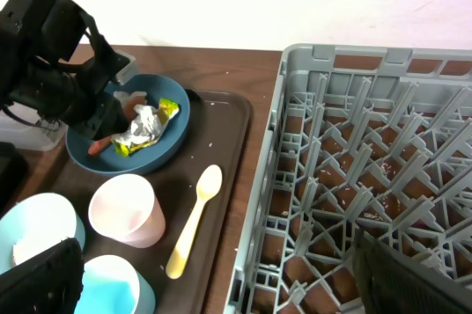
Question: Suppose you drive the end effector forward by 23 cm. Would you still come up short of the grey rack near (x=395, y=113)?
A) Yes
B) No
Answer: A

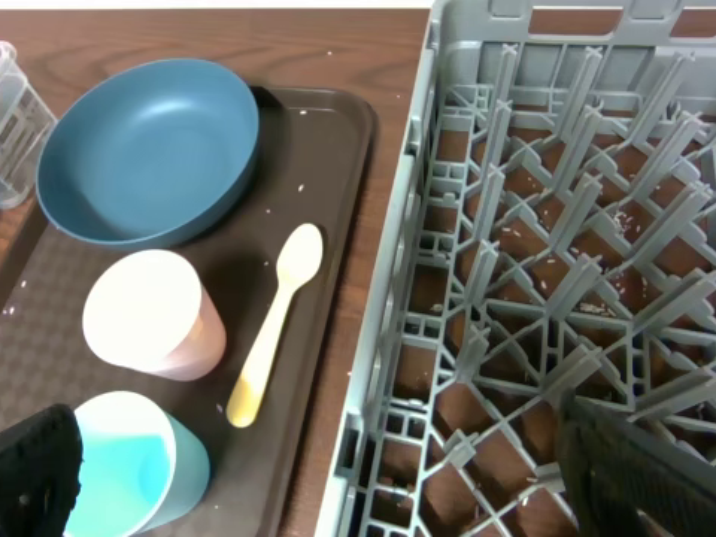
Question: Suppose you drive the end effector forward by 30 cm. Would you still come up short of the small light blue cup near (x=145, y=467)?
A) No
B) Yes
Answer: A

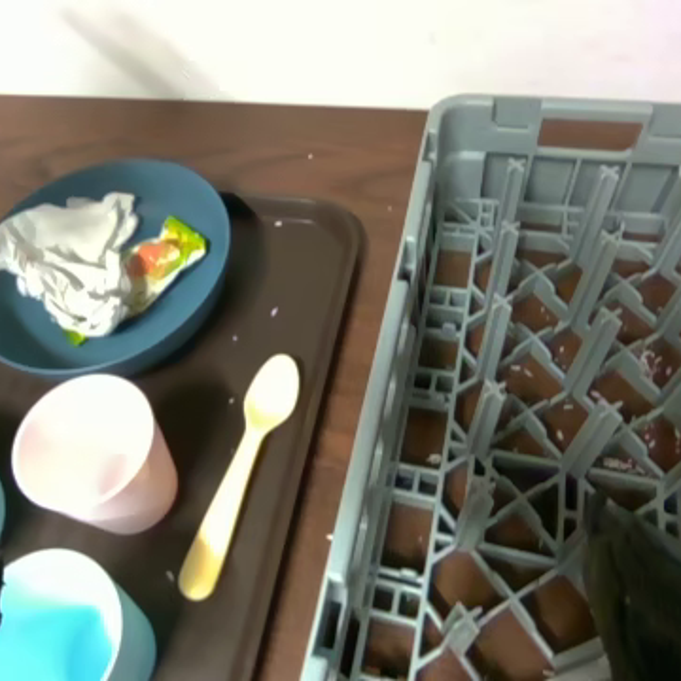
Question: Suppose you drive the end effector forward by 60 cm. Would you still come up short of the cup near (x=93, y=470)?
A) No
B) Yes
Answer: A

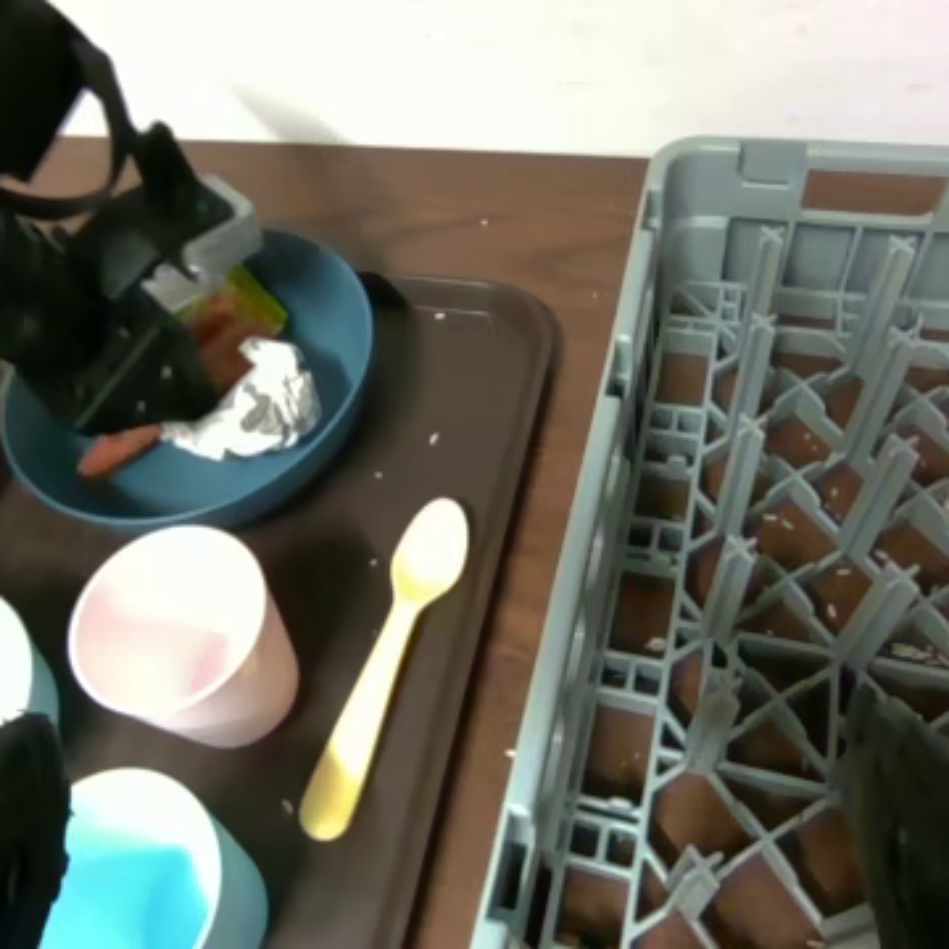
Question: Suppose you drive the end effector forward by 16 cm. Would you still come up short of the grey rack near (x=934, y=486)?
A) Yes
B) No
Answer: A

